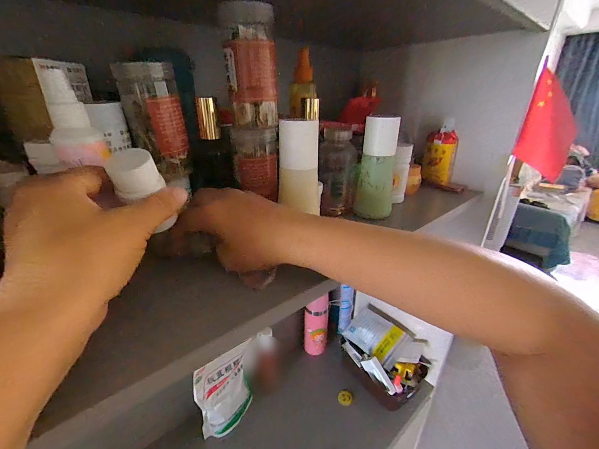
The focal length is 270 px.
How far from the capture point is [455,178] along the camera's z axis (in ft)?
1.819

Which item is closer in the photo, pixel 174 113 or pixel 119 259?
pixel 119 259

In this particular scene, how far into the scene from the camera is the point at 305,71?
1.338 ft

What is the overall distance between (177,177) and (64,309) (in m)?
0.223

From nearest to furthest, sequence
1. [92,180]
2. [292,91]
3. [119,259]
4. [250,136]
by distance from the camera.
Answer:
[119,259]
[92,180]
[250,136]
[292,91]

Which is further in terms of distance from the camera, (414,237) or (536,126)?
(536,126)

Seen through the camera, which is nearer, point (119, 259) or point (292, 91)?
point (119, 259)

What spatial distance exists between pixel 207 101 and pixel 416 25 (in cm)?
43.2

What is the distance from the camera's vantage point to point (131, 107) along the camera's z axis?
0.947 ft

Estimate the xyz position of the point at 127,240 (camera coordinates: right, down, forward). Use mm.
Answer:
(-103, 10, 162)

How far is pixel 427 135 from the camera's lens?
524 millimetres

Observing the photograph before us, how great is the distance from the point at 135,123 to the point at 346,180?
262 mm

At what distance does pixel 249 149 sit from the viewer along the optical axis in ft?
1.106

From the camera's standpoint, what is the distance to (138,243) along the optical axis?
0.554 feet

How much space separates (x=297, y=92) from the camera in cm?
42.2

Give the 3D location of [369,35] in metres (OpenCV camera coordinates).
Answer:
(0.142, -0.385, 0.553)

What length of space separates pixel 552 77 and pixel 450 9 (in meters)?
0.195

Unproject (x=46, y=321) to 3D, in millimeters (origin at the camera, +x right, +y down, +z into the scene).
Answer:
(-118, 45, 126)

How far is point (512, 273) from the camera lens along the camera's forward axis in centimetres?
21.2

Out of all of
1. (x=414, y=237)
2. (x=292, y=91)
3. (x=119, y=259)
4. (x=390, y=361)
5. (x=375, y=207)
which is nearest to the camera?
(x=119, y=259)

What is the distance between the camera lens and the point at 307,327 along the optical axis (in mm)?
766

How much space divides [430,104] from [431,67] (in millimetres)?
65

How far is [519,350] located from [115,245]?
28.3 cm
